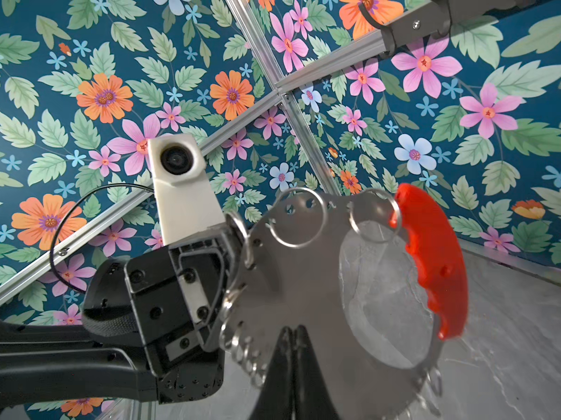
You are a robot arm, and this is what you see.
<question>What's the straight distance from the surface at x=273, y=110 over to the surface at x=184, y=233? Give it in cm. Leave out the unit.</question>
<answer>60.1</answer>
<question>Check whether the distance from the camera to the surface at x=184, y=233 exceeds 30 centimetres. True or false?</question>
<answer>false</answer>
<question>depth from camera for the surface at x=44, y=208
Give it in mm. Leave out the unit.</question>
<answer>542</answer>
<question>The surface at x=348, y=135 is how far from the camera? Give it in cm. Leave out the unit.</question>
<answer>58.9</answer>
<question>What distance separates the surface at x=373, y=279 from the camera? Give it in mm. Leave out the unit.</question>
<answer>515</answer>
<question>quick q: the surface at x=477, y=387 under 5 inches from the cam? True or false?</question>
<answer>false</answer>
